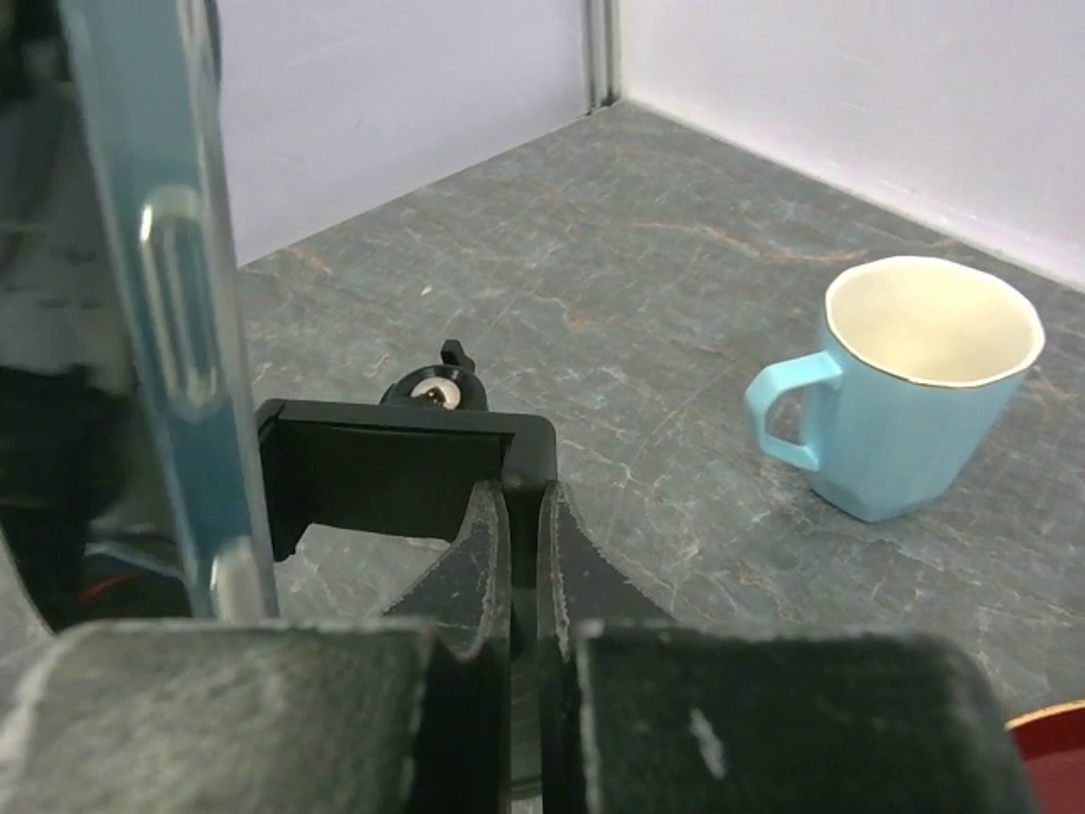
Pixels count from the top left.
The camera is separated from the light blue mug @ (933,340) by 0.299m.
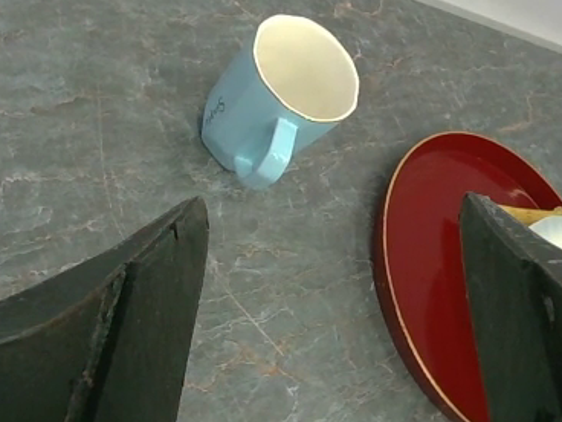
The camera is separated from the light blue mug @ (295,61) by 0.427m.
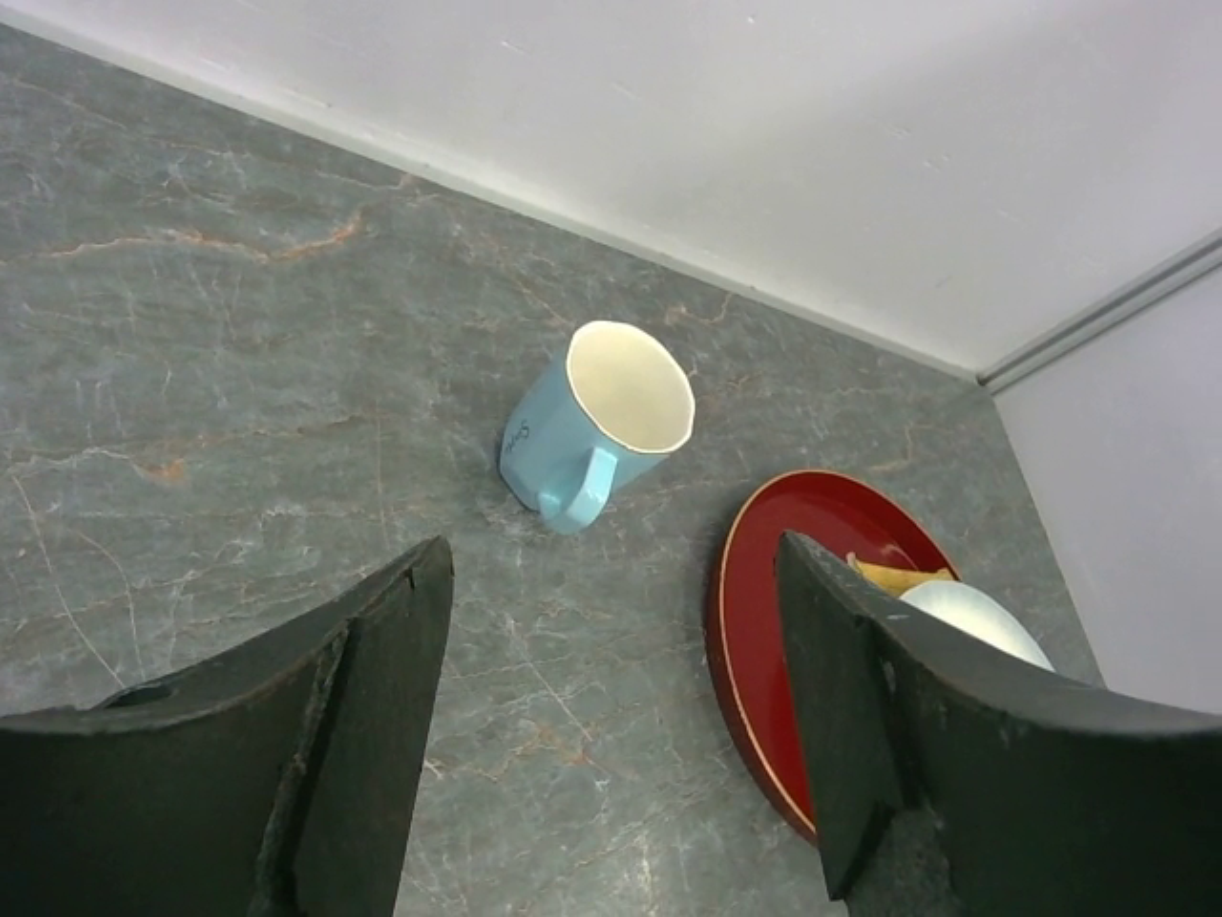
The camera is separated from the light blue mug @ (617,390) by 0.436m.
